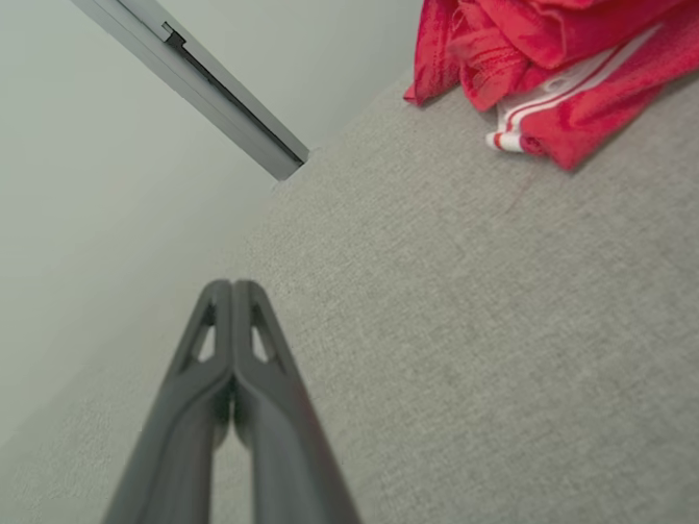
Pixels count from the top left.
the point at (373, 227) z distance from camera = 29.2 centimeters
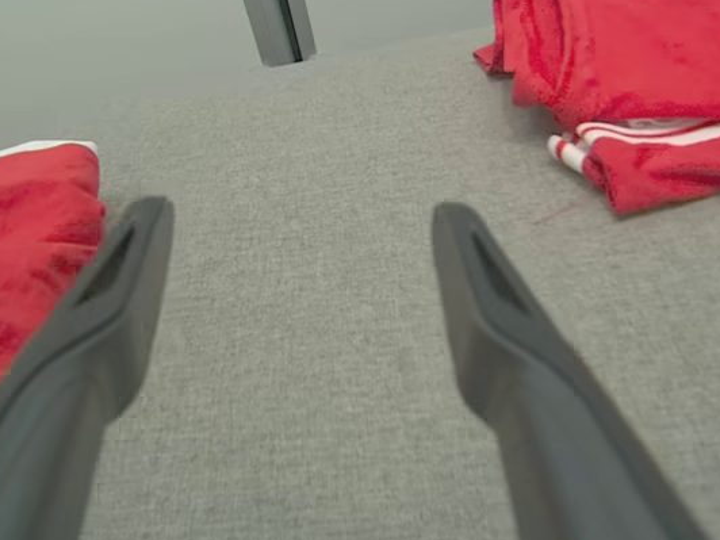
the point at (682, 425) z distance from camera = 18.7 centimeters
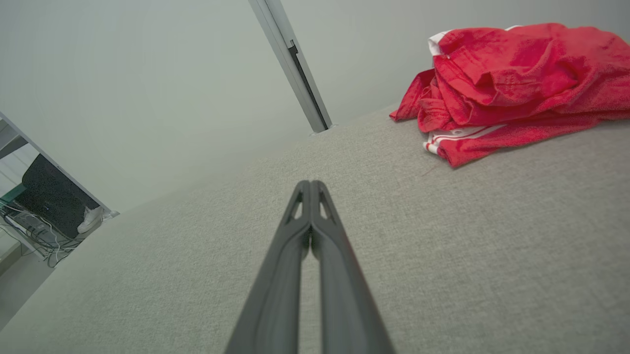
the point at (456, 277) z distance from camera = 15.9 centimeters
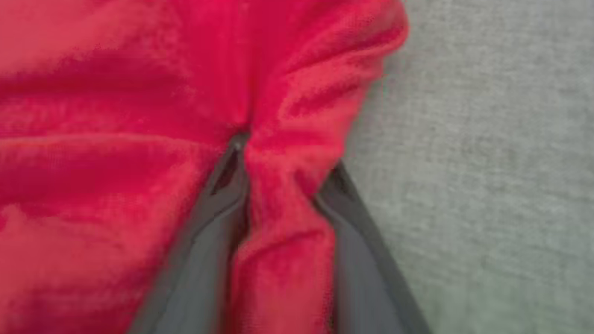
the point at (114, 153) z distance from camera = 8.5 centimeters
